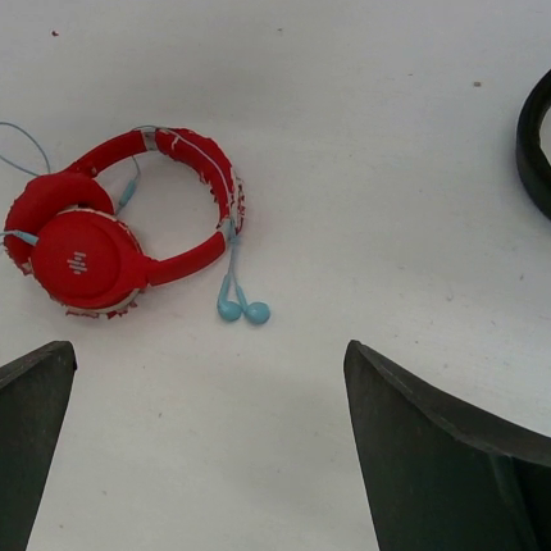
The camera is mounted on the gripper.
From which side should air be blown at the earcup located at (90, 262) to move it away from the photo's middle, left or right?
right
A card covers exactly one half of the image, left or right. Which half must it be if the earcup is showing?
right
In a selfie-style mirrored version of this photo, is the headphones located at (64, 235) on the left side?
no
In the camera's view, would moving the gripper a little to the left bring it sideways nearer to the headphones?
yes
